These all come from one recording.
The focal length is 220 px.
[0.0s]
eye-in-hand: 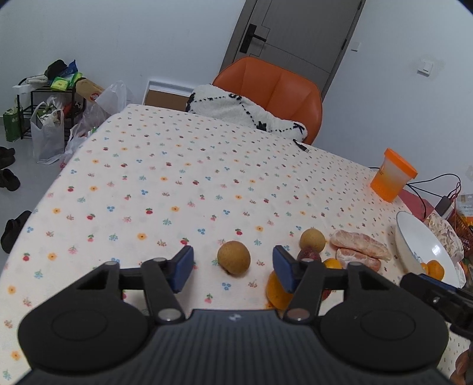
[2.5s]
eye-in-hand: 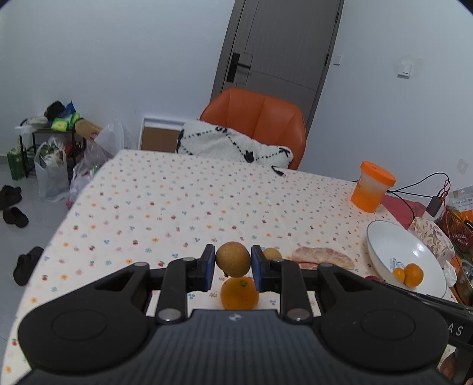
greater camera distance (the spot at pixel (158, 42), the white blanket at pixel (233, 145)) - The spot at pixel (158, 42)
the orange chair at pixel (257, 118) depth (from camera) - 93.9 cm
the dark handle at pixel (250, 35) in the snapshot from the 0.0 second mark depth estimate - 121.5 cm
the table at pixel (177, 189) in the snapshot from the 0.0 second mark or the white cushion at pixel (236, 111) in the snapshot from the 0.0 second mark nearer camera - The table
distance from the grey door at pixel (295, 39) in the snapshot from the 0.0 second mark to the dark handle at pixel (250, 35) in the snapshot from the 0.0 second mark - 33.9 cm
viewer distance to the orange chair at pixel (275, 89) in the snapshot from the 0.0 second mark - 84.3 cm
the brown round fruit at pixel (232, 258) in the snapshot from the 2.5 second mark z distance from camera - 13.4 cm
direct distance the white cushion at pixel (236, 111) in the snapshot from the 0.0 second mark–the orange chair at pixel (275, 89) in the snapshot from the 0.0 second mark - 24.0 cm
